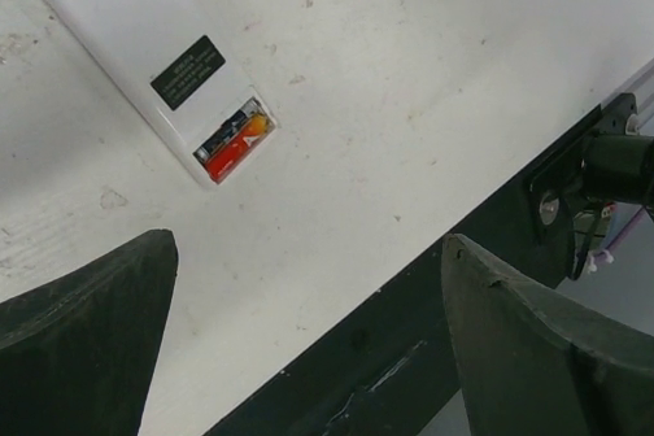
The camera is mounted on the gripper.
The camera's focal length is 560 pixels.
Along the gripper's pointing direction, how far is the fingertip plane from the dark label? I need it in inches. 4.8
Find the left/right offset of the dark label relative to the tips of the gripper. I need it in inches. left by 2.5
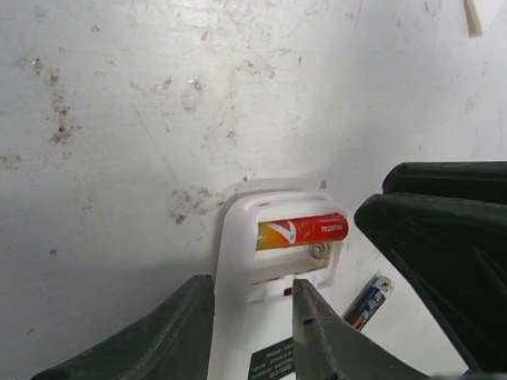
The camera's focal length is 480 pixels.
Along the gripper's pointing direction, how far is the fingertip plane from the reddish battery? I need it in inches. 1.1
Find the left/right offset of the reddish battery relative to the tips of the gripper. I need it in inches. right by 0.8
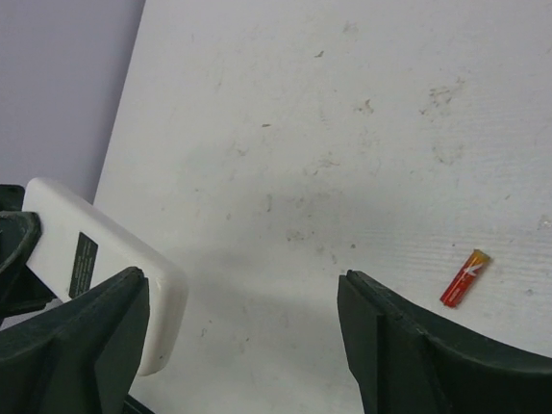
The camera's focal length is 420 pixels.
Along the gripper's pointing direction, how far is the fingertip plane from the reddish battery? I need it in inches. 3.0
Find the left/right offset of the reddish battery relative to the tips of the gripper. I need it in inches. right by 6.0
